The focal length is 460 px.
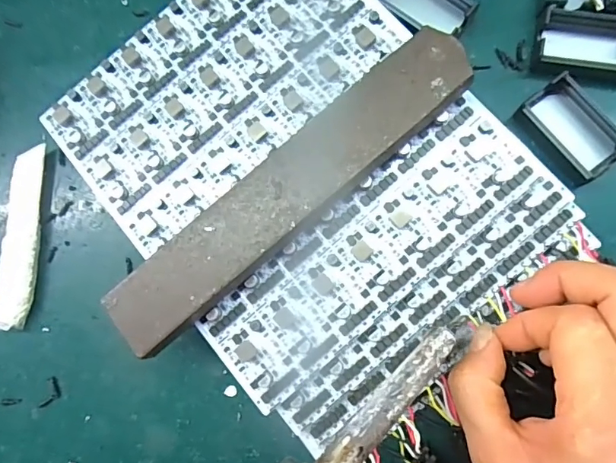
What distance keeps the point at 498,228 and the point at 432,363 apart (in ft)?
0.255

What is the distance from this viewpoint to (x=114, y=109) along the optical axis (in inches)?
9.59

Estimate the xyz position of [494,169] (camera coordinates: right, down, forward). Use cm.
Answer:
(8.9, -3.0, 21.8)

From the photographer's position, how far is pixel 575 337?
0.170 meters

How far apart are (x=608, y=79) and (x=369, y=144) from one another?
14.9 cm

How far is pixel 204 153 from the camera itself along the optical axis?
0.774ft

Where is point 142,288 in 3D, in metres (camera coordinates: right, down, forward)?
(-0.077, 0.026, 0.212)

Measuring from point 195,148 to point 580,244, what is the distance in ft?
0.648

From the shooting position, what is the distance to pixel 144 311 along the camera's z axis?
210 mm

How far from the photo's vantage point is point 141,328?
20.7cm

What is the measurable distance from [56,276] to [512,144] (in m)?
0.259

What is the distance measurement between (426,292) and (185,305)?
0.114 m

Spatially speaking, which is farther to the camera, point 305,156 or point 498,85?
point 498,85

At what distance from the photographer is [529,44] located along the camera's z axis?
251 mm

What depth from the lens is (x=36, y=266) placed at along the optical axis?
0.265 metres

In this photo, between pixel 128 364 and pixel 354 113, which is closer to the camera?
pixel 354 113

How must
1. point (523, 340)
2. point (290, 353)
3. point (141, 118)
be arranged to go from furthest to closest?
point (141, 118)
point (290, 353)
point (523, 340)

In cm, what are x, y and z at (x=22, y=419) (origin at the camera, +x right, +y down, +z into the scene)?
(-16.1, 10.6, 25.8)

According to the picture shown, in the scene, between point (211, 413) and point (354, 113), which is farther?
point (211, 413)

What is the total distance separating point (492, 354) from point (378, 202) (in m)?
0.085

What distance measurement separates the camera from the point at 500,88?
25.3cm

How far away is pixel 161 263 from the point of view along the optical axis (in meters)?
0.213

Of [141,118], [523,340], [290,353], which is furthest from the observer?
[141,118]
